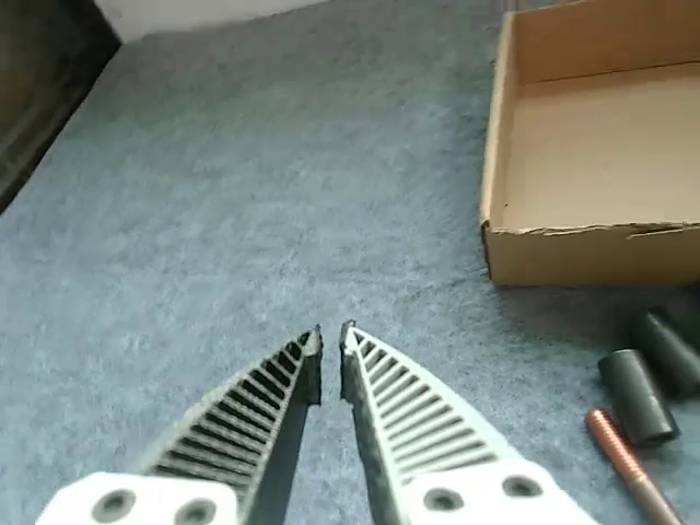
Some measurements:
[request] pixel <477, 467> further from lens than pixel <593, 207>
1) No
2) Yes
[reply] 1
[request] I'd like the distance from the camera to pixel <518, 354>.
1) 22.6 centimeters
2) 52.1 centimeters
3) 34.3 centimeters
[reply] 1
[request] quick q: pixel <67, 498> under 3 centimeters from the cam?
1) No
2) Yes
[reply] 1
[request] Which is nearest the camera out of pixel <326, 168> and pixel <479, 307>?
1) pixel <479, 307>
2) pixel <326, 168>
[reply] 1
